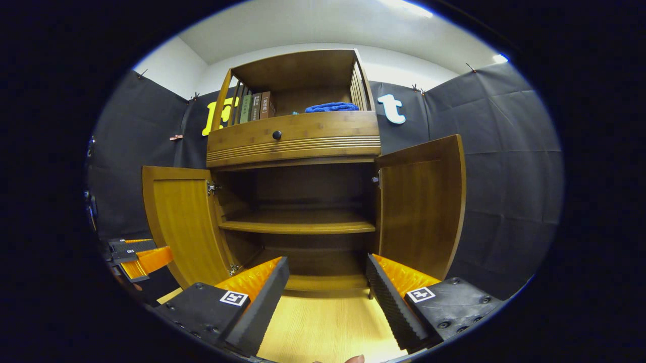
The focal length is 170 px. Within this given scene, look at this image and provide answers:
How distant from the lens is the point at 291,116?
425 millimetres

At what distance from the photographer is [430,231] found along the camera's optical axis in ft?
0.67

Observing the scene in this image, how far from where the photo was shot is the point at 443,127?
0.88 meters

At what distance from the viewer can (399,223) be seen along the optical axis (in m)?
0.31

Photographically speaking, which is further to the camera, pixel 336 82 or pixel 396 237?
pixel 336 82

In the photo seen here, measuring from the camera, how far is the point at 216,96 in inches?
32.66

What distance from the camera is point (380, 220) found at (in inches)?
15.89

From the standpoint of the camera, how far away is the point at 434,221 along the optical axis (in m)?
0.20

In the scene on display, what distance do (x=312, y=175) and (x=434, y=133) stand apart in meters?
1.01

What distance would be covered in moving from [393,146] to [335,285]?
998 millimetres

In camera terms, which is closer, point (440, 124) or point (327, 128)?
point (327, 128)

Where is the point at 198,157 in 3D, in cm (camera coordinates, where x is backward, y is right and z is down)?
(-82.3, -83.3, -21.4)

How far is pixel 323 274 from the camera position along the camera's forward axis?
628 millimetres

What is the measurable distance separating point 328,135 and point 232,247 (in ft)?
1.95

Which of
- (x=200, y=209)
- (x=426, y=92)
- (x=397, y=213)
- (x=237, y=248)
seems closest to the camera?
(x=397, y=213)

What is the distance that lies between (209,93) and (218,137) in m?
1.00

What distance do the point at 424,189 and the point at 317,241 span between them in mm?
750

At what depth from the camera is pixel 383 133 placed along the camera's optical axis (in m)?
1.01

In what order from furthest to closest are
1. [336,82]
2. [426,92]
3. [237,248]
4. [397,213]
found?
[426,92]
[336,82]
[237,248]
[397,213]

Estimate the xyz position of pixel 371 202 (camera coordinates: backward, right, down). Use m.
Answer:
(-0.520, 0.156, 0.064)

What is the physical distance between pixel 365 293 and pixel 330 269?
0.694ft

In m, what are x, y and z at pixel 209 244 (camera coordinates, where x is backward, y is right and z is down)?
(-0.412, -0.385, 0.224)

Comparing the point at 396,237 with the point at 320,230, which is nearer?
the point at 396,237
